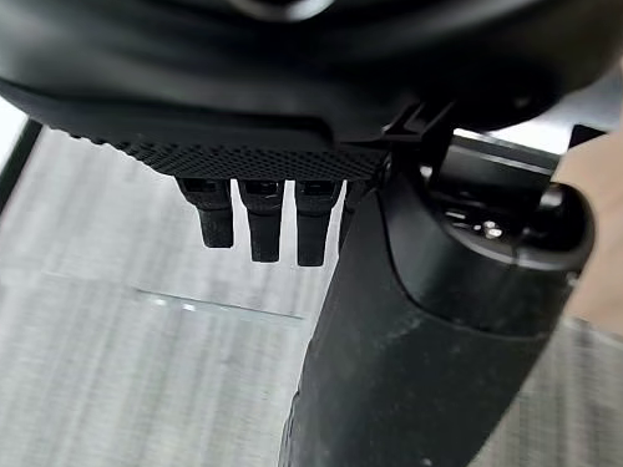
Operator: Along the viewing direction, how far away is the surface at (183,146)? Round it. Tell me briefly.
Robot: Roughly 7 cm.
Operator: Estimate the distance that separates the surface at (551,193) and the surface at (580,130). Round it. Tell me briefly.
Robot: 1 cm
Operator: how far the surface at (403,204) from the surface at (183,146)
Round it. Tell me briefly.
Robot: My estimate is 4 cm.
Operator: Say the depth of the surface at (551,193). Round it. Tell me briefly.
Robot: The depth is 6 cm.
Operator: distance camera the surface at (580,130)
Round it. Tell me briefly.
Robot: Depth: 6 cm.
